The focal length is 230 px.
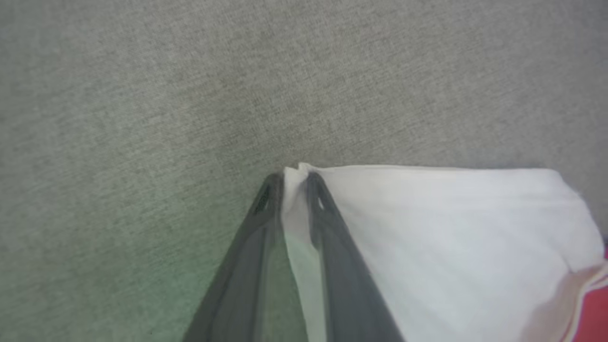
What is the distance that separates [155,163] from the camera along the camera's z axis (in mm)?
86

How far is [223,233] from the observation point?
0.289 feet

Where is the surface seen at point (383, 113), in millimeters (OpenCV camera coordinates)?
(32, -20, 94)

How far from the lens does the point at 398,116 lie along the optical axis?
0.095 meters

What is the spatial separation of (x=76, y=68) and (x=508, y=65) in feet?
0.587

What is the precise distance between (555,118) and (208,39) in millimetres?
159

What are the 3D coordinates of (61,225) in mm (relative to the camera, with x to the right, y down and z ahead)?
(-91, 24, 82)

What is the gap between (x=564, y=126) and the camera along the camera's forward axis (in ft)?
0.347

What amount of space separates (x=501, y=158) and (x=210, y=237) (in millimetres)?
127

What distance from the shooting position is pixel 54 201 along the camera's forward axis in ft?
0.268

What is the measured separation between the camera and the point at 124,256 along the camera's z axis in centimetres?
8.4

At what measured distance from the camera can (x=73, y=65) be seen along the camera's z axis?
8.4 centimetres

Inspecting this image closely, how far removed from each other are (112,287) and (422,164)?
0.427ft

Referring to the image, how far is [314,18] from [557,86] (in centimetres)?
11.9

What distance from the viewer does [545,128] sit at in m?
0.104

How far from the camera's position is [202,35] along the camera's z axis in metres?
0.088

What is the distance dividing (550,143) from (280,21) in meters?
0.134

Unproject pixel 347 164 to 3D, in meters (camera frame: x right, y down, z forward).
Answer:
(0.017, 0.001, 0.094)
